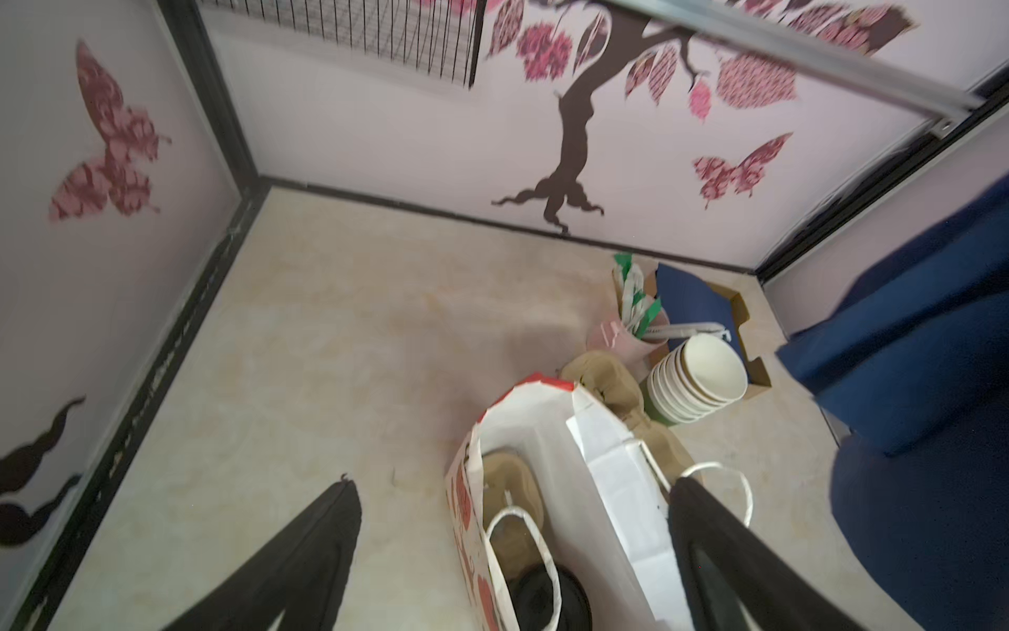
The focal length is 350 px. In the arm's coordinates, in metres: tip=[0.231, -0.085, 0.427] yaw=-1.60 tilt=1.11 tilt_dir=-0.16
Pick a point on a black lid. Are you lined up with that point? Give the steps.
Black lid: pixel (573, 600)
Where the gripper would land, going straight down: (423, 560)
Gap right in the image ~ 0.149 m
Gap up in the image ~ -0.034 m
Image right, in the arm's axes = (cos(yaw), sin(yaw)) = (cos(-1.60), sin(-1.60)) = (-0.029, -1.000)
Image up, in the arm's axes = (-sin(yaw), cos(yaw)) = (1.000, -0.029)
Move = gap right * image right + gap up * image up = 0.149 * (-0.029, -1.000) + (-0.034) * (1.000, -0.029) = (-0.038, -0.148) m
Goal = tip + move = (0.231, -0.085) + (-0.038, -0.148) = (0.193, -0.233) m
Length of the move = sqrt((-0.038)**2 + (-0.148)**2) = 0.153 m
Lined up (within 0.02 m)? 0.153 >= 0.02, so no
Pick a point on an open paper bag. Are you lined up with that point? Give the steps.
Open paper bag: pixel (600, 453)
Where the gripper would land, going straight down: (423, 560)
Gap right in the image ~ 0.133 m
Gap up in the image ~ 0.067 m
Image right, in the arm's axes = (cos(yaw), sin(yaw)) = (cos(-1.60), sin(-1.60)) = (-0.029, -1.000)
Image up, in the arm's axes = (-sin(yaw), cos(yaw)) = (1.000, -0.029)
Move = gap right * image right + gap up * image up = 0.133 * (-0.029, -1.000) + 0.067 * (1.000, -0.029) = (0.063, -0.135) m
Goal = tip + move = (0.231, -0.085) + (0.063, -0.135) = (0.294, -0.220) m
Length of the move = sqrt(0.063**2 + (-0.135)**2) = 0.149 m
Lined up (within 0.02 m)? 0.149 >= 0.02, so no
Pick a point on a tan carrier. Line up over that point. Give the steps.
Tan carrier: pixel (510, 481)
Where the gripper would land, going straight down: (423, 560)
Gap right in the image ~ 0.103 m
Gap up in the image ~ 0.081 m
Image right, in the arm's axes = (cos(yaw), sin(yaw)) = (cos(-1.60), sin(-1.60)) = (-0.029, -1.000)
Image up, in the arm's axes = (-sin(yaw), cos(yaw)) = (1.000, -0.029)
Move = gap right * image right + gap up * image up = 0.103 * (-0.029, -1.000) + 0.081 * (1.000, -0.029) = (0.078, -0.105) m
Goal = tip + move = (0.231, -0.085) + (0.078, -0.105) = (0.309, -0.190) m
Length of the move = sqrt(0.078**2 + (-0.105)**2) = 0.131 m
Already lined up (within 0.02 m)? 0.131 >= 0.02, so no
